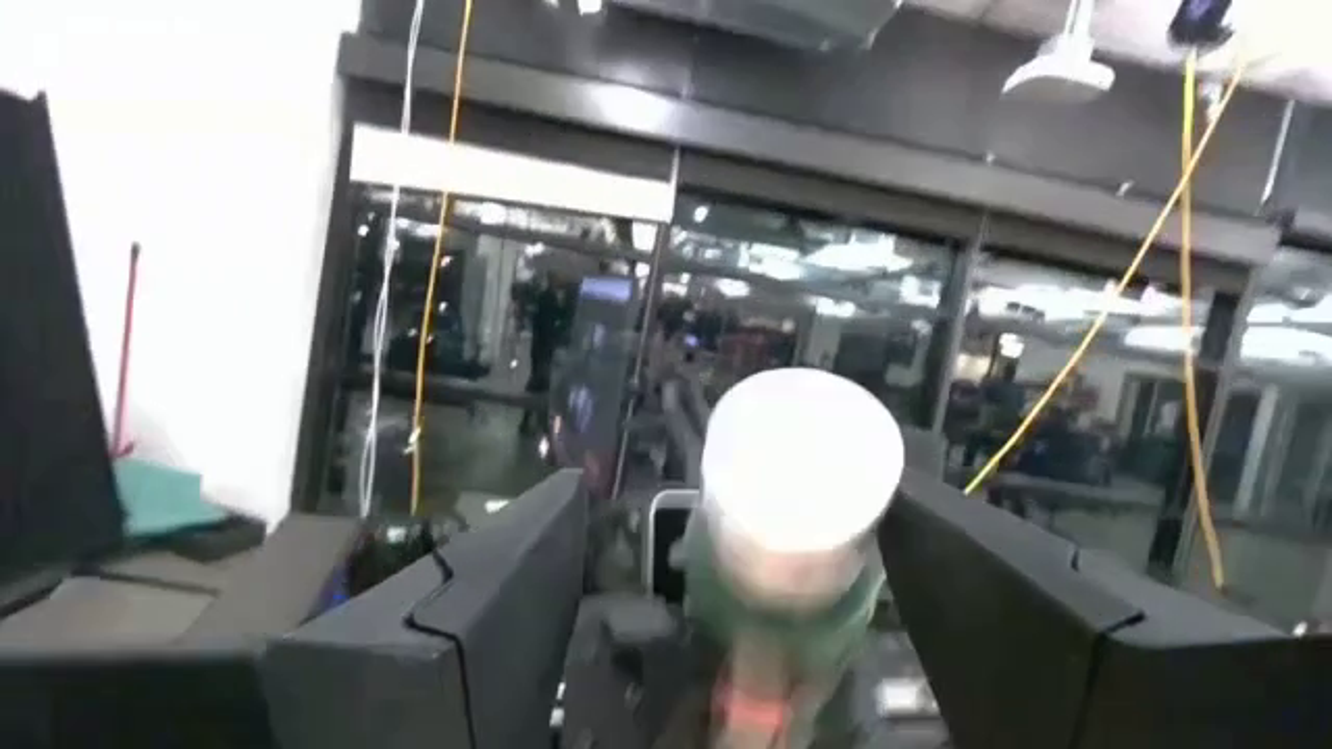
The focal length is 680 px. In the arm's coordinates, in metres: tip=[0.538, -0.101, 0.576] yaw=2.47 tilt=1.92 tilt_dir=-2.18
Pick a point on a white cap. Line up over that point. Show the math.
White cap: at (802, 448)
Where the gripper would land: (728, 582)
Error right in the picture ≈ 0.004 m
Error up in the picture ≈ -0.012 m (measured in the arm's xy plane; from this camera angle, the point appears above the landing spot)
Picture right, in the arm's axes = (cos(yaw), sin(yaw)) = (cos(2.47), sin(2.47)) = (-0.783, 0.622)
Picture up, in the arm's axes = (-sin(yaw), cos(yaw)) = (-0.622, -0.783)
Move = error right * picture right + error up * picture up = 0.004 * (-0.783, 0.622) + (-0.012) * (-0.622, -0.783) = (0.004, 0.012) m
Target = tip + move = (0.538, -0.101) + (0.004, 0.012) = (0.542, -0.089) m
Distance to move = sqrt(0.004^2 + 0.012^2) = 0.013 m
Already lined up (within 0.02 m)? 0.013 < 0.02, so yes
